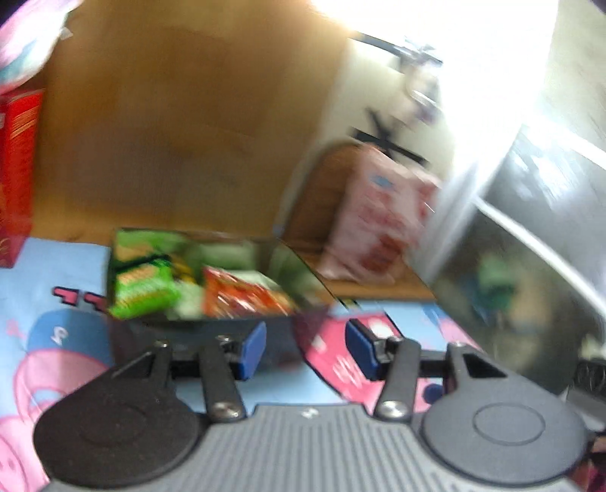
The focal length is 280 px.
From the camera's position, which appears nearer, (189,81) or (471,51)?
(189,81)

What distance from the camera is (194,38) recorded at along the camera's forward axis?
0.831 ft

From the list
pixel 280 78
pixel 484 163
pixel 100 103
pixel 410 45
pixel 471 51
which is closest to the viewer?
pixel 100 103

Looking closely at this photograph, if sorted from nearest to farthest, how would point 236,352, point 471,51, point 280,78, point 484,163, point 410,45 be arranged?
1. point 236,352
2. point 280,78
3. point 410,45
4. point 471,51
5. point 484,163

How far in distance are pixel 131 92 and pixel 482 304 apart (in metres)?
0.836

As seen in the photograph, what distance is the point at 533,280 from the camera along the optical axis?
0.512 metres

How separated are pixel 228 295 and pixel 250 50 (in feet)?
1.030

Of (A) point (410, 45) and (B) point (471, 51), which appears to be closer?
(A) point (410, 45)

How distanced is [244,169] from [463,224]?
0.569 meters

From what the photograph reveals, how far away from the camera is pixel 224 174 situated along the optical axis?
1.318 feet

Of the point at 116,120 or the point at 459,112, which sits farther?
the point at 459,112

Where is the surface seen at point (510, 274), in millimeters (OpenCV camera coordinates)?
(492, 35, 566)

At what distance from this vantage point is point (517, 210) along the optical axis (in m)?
0.544

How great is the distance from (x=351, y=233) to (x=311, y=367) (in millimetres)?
252

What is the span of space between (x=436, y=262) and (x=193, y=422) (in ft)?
2.527

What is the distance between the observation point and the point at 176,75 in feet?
0.905

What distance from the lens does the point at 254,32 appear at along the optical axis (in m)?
0.277

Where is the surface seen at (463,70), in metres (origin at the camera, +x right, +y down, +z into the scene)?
(0.361, -0.445, 0.479)

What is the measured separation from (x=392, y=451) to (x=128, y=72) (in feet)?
1.382

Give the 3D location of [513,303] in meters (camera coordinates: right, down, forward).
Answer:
(0.499, 0.107, 0.556)

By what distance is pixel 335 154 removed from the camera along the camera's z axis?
0.465m

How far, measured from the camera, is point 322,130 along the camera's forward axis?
0.435 m

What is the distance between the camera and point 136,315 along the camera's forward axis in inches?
8.26
